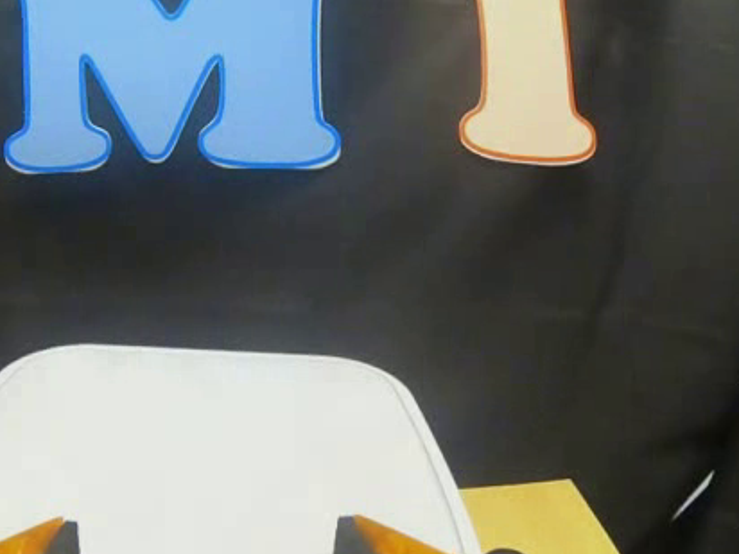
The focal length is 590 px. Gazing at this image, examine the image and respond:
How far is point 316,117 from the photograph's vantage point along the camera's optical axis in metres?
0.526

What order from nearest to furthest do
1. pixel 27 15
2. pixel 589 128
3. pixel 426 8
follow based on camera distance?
pixel 27 15
pixel 426 8
pixel 589 128

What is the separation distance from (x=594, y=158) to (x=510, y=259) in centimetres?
16.6

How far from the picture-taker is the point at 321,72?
0.515 meters

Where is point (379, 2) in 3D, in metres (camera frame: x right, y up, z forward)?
(0.026, 0.304, 0.509)

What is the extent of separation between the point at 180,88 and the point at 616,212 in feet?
1.634

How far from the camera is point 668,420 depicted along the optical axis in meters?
0.708

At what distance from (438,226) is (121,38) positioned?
0.375 m

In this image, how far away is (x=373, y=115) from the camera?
54.0 cm

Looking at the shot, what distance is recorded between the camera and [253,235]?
54.3 cm

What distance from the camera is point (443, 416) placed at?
656 millimetres

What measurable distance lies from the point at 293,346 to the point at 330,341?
0.040 meters

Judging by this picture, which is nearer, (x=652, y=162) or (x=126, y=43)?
(x=126, y=43)

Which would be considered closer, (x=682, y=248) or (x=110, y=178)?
(x=110, y=178)

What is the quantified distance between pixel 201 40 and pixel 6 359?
423mm

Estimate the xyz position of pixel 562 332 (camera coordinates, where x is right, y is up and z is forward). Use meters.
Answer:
(0.234, -0.071, 0.658)

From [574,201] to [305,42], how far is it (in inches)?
13.58

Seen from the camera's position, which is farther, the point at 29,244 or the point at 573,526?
the point at 573,526

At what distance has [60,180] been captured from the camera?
0.476 metres

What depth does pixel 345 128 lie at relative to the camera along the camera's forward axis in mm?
536

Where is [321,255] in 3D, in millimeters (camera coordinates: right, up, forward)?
(-46, 24, 566)

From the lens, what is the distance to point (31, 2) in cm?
41.6

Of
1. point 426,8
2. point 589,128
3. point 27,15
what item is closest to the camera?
point 27,15
